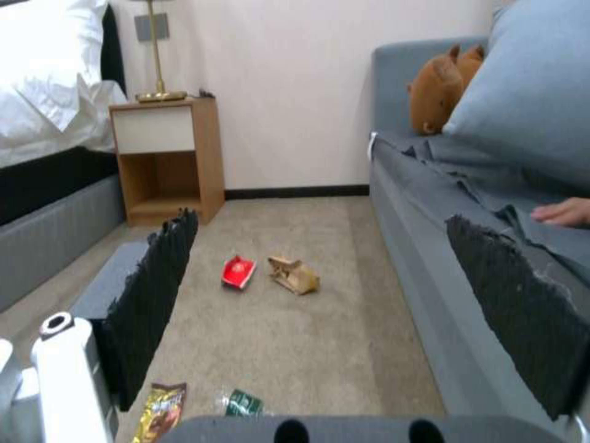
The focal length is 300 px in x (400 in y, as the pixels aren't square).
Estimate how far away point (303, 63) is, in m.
1.535
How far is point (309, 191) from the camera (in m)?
1.682
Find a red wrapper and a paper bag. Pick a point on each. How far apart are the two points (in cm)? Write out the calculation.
Red wrapper: pixel (238, 272), depth ≈ 98.8 cm
Paper bag: pixel (293, 275), depth ≈ 94.1 cm
Difference in the image plane ≈ 18.3 cm
Depth difference = 98.8 - 94.1 = 4.7 cm
Total distance = √(difference in the image plane² + depth difference²) = √(18.3² + 4.7²) = 18.9 cm
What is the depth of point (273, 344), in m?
0.756
